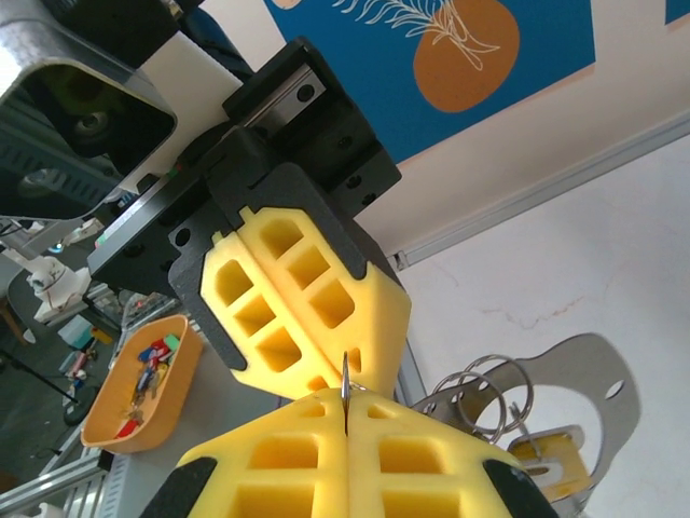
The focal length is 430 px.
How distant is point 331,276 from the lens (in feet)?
0.369

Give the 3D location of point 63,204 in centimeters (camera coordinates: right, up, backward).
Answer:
(-6.7, 1.3, -10.1)

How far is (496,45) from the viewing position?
62.0 centimetres

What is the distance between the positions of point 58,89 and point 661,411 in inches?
21.16

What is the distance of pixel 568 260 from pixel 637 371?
181 mm

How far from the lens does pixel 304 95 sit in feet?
0.441

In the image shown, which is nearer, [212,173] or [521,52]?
[212,173]

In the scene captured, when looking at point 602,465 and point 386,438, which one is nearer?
point 386,438

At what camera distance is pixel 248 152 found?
121 millimetres

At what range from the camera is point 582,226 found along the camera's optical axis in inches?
24.33

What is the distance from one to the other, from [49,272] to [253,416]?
87.6 cm

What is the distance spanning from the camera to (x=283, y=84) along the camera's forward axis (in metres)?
0.132

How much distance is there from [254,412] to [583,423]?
0.445 meters

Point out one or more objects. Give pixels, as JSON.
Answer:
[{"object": "flat grey metal tag", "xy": [588, 372]}, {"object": "keyring", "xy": [345, 378]}, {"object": "yellow-headed key", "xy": [550, 453]}]

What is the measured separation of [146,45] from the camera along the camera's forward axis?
0.093m

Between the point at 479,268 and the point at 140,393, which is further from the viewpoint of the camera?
the point at 140,393

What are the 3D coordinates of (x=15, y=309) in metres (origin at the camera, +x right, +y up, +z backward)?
(-1.026, -0.157, -1.315)

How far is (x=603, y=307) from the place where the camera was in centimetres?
52.1
